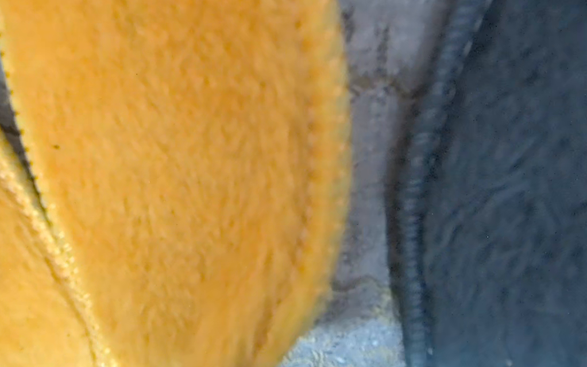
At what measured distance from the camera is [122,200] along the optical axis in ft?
0.289

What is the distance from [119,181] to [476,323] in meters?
0.091

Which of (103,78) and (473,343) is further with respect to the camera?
(473,343)

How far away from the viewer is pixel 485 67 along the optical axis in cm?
8.3

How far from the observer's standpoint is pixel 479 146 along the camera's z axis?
0.088 meters

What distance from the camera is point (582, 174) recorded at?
0.289 feet

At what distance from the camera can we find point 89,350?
106mm

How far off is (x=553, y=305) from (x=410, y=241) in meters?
0.032

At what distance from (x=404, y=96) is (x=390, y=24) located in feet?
0.046

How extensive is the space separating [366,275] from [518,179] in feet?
0.125

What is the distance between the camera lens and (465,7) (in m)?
0.079

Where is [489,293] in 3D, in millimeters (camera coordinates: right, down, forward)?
(43, 24, 100)

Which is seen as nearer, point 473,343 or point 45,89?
point 45,89

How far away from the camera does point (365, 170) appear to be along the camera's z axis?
9.3 cm

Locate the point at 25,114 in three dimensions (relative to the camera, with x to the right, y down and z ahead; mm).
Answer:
(-65, -16, 82)

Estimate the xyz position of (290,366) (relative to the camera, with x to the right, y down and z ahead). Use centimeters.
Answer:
(-0.2, 5.0, 11.4)

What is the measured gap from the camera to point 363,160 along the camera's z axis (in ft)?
0.303

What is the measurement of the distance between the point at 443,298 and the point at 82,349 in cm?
10.0

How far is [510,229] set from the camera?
94mm
